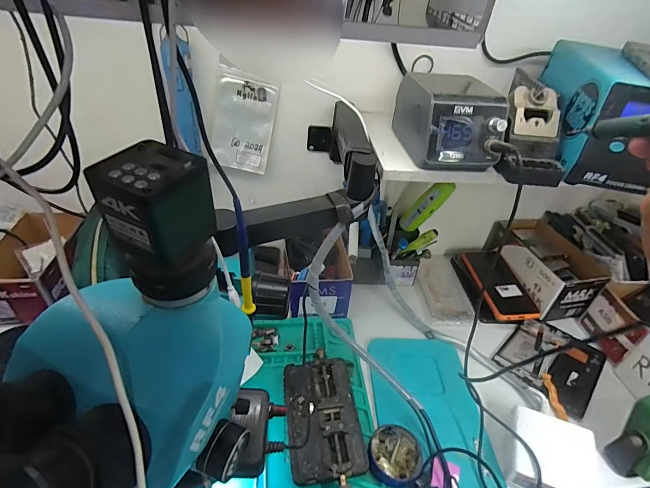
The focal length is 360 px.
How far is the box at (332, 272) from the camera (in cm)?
61.7
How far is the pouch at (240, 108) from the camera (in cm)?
54.5
